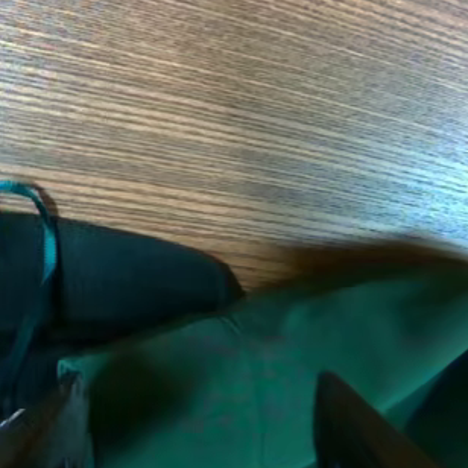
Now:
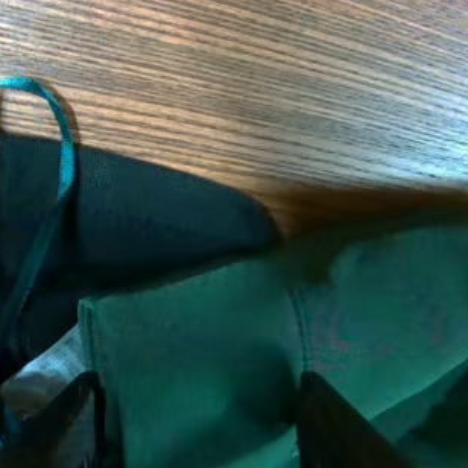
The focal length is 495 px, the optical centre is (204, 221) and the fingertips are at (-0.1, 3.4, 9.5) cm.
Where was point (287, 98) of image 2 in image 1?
[239, 170]
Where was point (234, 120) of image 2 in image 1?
[194, 191]
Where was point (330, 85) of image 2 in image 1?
[275, 158]
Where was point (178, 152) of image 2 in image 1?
[146, 220]
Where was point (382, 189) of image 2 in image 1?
[328, 243]
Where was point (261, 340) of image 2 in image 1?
[221, 389]
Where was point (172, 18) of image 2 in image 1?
[137, 110]
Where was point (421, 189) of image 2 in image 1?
[364, 242]
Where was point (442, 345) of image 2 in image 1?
[380, 389]
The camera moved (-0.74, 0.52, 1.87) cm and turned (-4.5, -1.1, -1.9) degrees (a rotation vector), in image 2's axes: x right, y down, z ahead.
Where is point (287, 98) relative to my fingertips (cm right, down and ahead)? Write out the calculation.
Match in image 1: (239, 170)
Lens distortion: small
With the camera's turn undone = (239, 170) rotated by (4.5, 1.1, 1.9) degrees = (251, 132)
Shift in x = 251 − 287 = -36 px
Pixels from centre = 251 − 204 = 47 px
Depth = (focal length × move right − pixels from centre × move ahead) / shift = (495 × (-0.74) − 47 × 1.87) / (-36) = (-366.3 − 87.89) / (-36) = -454.19 / (-36) = 12.6 cm
Right of the camera = (x − centre x) × depth / focal length = (287 − 204) × 12.6 / 495 = 2.1 cm
Down from the camera = (y − centre y) × depth / focal length = (98 − 221) × 12.6 / 495 = -3.1 cm
From the fingertips = (right, down, depth) − fingertips = (2.1, -3.1, 12.6) − (-0.1, 3.4, 9.5) = (2.2, -6.5, 3.1) cm
Would closing now pinch that exact spot? no
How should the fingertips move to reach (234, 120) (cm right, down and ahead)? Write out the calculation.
Match in image 1: (194, 191)
Lens distortion: small
With the camera's turn undone = (194, 191) rotated by (4.5, 1.1, 1.9) degrees = (205, 152)
Shift in y = 152 − 120 = 32 px
Pixels from centre = 152 − 221 = -69 px
Depth = (focal length × move down − pixels from centre × move ahead) / shift = (495 × 0.52 − (-69) × 1.87) / 32 = (257.4 − (-129.03)) / 32 = 386.43 / 32 = 12.1 cm
Right of the camera = (x − centre x) × depth / focal length = (234 − 204) × 12.1 / 495 = 0.7 cm
Down from the camera = (y − centre y) × depth / focal length = (120 − 221) × 12.1 / 495 = -2.5 cm
From the fingertips = (right, down, depth) − fingertips = (0.7, -2.5, 12.1) − (-0.1, 3.4, 9.5) = (0.8, -5.9, 2.6) cm
Would closing now pinch that exact spot? no
